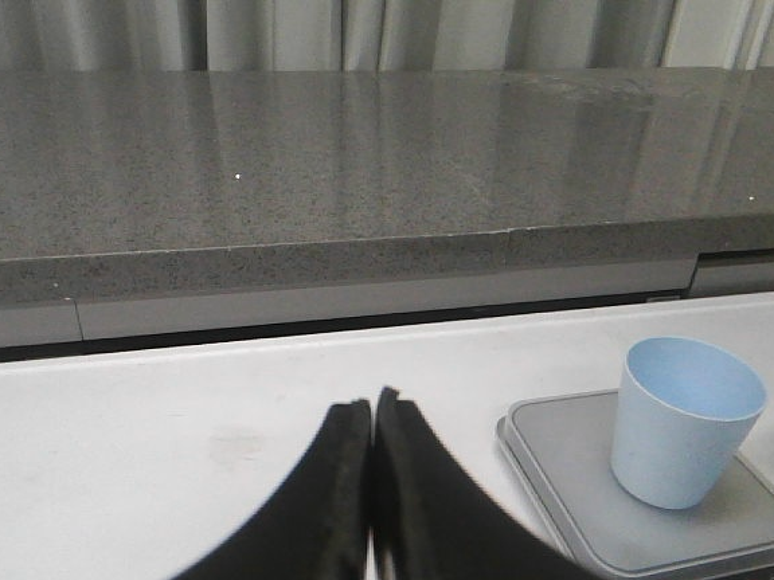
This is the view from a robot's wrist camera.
Where is the scale at 718,563 vertically in the frame compared to the cup, up or down?
A) up
B) down
B
Picture the camera frozen in place: which way must the cup move to reach the horizontal centre of the image?
A) right
B) left
B
